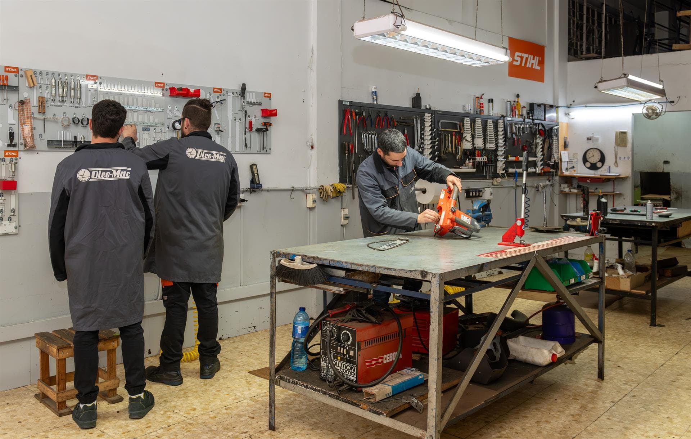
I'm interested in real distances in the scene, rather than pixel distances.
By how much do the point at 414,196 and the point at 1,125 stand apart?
8.14 feet

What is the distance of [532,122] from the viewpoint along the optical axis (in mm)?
7133

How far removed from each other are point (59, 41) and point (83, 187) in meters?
1.21

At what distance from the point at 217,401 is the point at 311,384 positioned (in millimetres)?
777

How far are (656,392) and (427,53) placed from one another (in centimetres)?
246

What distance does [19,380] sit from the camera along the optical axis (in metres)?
3.20

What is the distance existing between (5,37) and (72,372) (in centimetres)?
187

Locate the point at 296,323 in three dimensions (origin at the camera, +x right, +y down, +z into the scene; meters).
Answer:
(-0.24, 0.50, 2.71)

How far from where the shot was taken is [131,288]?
8.87ft

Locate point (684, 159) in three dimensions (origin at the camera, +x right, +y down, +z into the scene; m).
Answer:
(5.20, -0.92, 8.61)

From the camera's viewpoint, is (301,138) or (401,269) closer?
(401,269)

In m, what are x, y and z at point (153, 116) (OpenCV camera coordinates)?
(-1.26, -0.67, 3.67)

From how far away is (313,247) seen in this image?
286 centimetres

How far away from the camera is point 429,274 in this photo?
2098mm

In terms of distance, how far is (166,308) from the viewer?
3.27m

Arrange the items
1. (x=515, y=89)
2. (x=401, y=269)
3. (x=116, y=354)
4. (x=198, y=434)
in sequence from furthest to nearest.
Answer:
(x=515, y=89)
(x=116, y=354)
(x=198, y=434)
(x=401, y=269)

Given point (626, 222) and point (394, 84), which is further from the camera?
point (394, 84)

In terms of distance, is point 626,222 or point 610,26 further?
point 610,26

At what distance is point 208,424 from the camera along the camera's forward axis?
2.75 meters

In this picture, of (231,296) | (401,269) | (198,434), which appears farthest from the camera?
(231,296)

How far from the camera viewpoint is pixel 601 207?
459 cm

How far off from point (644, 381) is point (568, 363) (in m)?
0.46

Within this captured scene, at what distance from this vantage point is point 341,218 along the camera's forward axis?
4.88 m
